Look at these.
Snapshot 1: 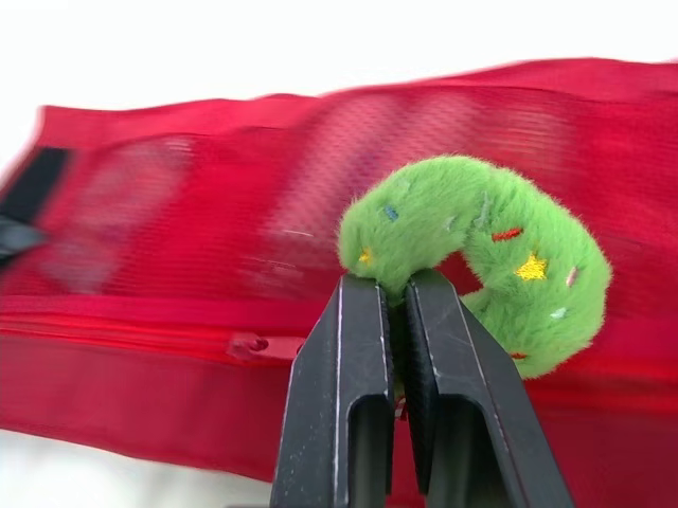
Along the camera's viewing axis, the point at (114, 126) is 0.241 meters out.
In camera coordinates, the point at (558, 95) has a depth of 0.164 meters.
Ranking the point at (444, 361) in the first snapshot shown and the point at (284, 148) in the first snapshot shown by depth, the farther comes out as the point at (284, 148) in the first snapshot shown.
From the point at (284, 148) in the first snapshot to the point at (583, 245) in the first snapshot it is 0.134 meters.
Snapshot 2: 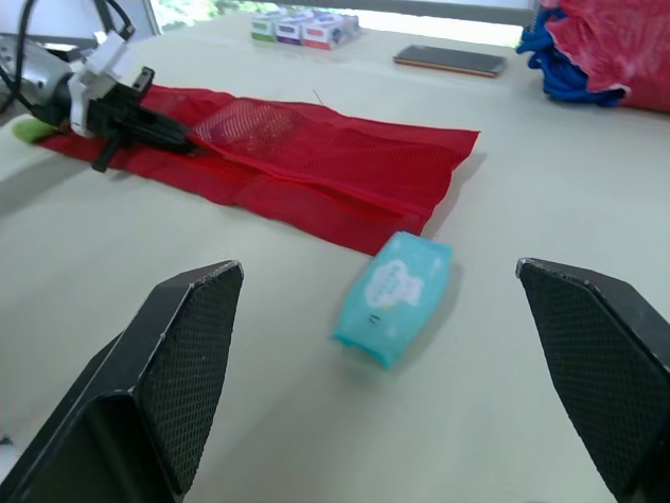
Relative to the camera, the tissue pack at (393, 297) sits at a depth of 0.250 meters.
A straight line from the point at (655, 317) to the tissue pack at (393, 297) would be 0.185 meters long.
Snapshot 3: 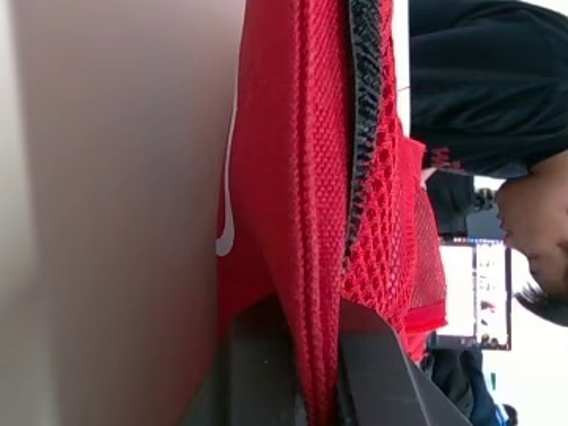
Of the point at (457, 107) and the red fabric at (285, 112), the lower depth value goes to the red fabric at (285, 112).
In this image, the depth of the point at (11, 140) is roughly 0.085 meters.
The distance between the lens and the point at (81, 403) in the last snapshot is 0.086 meters.
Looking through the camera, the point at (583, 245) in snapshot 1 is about 0.085 meters away.
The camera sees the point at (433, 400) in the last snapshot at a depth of 0.066 meters.
